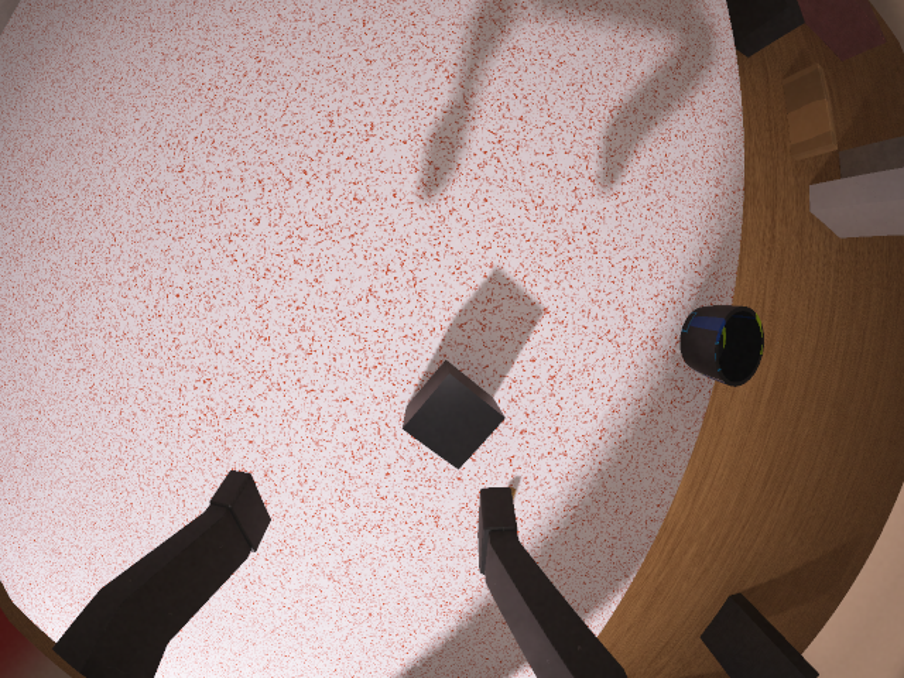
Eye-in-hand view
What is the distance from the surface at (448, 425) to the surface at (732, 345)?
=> approx. 20.8 centimetres
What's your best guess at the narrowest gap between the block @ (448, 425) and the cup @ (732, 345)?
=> approx. 13.2 centimetres
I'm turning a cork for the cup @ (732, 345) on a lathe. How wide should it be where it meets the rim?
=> approx. 4.5 centimetres
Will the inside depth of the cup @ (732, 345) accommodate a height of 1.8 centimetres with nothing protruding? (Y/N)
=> Y
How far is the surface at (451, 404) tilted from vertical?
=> approx. 90 deg
